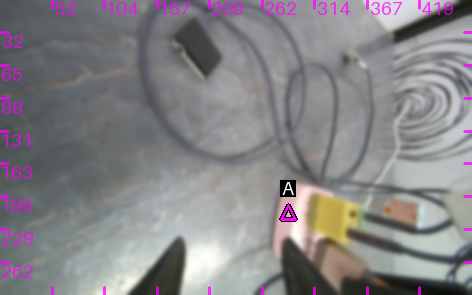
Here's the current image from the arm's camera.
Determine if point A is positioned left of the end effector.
no
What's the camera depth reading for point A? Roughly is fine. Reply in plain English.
Around 21 centimetres.
